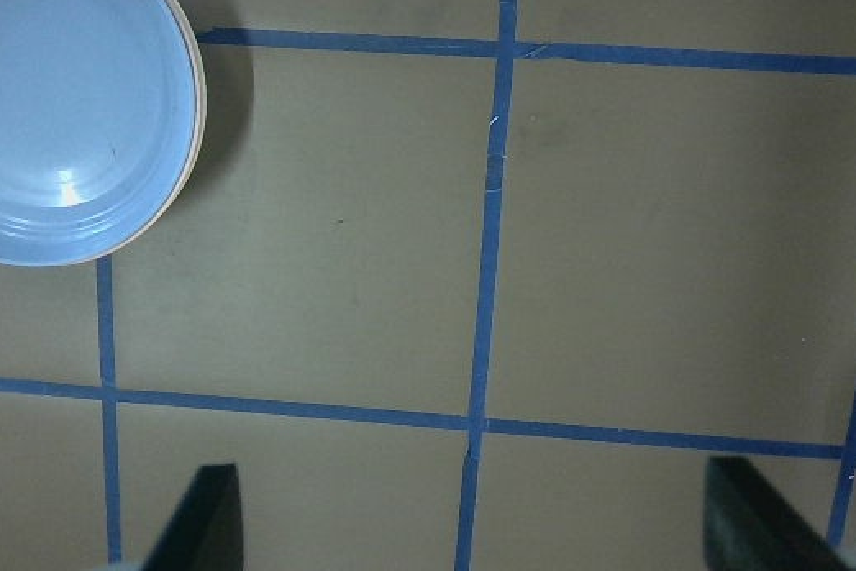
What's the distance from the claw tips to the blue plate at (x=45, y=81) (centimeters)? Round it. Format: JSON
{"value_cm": 41}
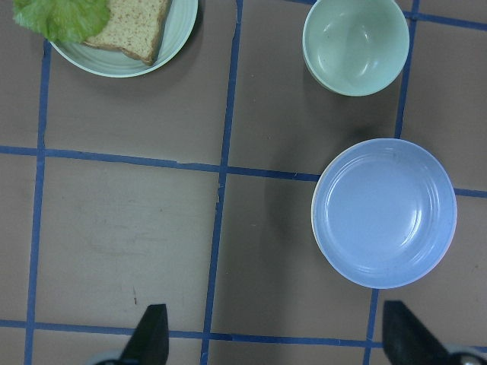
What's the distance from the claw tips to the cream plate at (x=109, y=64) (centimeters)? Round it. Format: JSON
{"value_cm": 41}
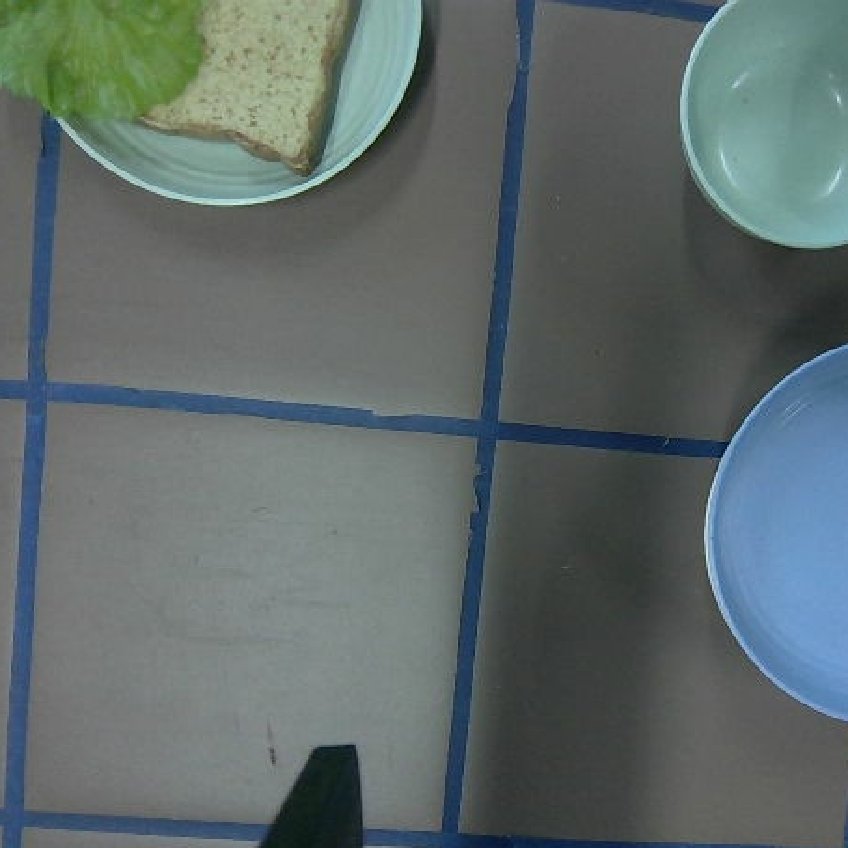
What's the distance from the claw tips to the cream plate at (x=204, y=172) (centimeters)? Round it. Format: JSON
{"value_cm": 41}
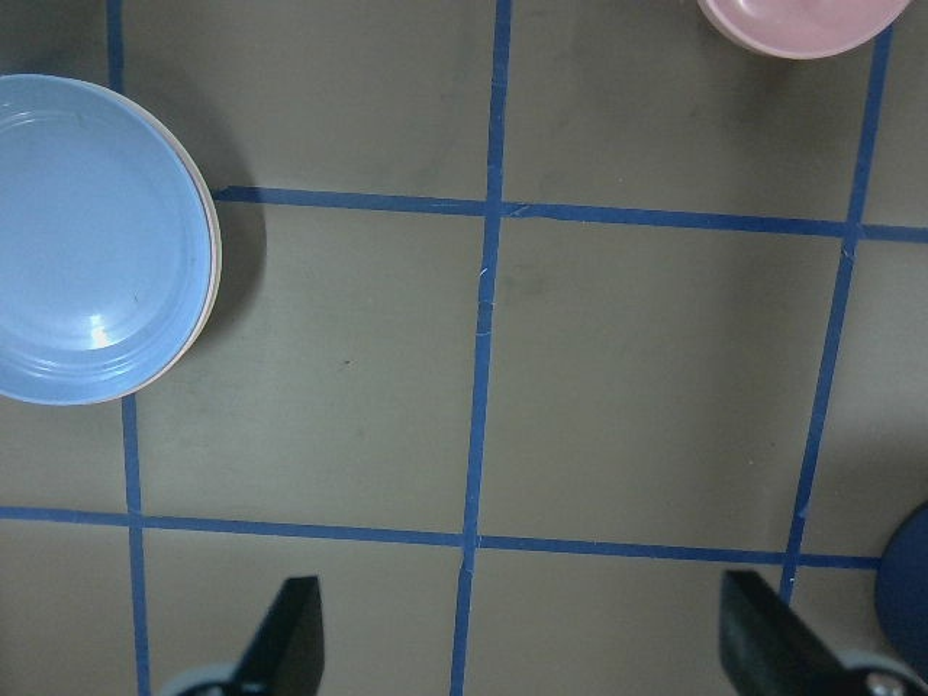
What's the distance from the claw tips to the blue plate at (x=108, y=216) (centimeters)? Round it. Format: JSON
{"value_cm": 40}
